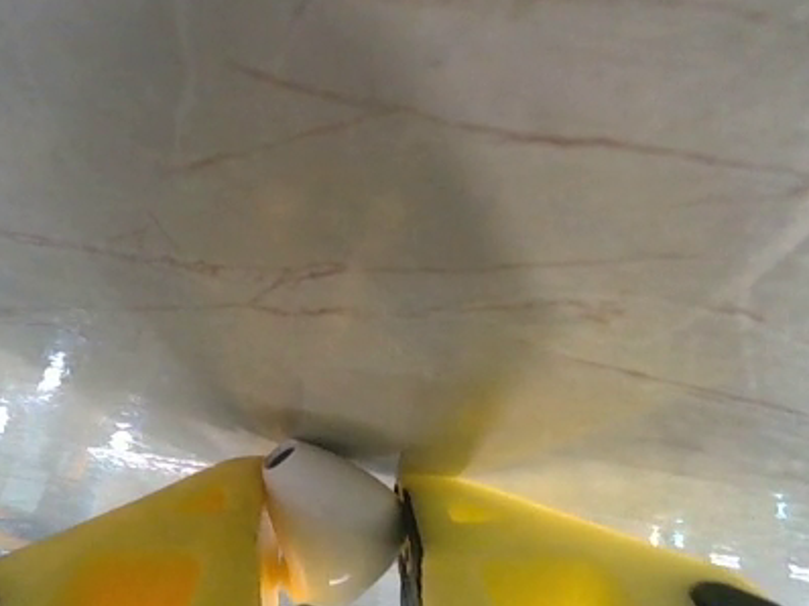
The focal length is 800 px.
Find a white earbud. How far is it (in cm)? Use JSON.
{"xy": [334, 515], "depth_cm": 8.1}
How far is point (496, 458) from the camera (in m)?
0.080
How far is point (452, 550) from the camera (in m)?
0.069
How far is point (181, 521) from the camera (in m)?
0.075
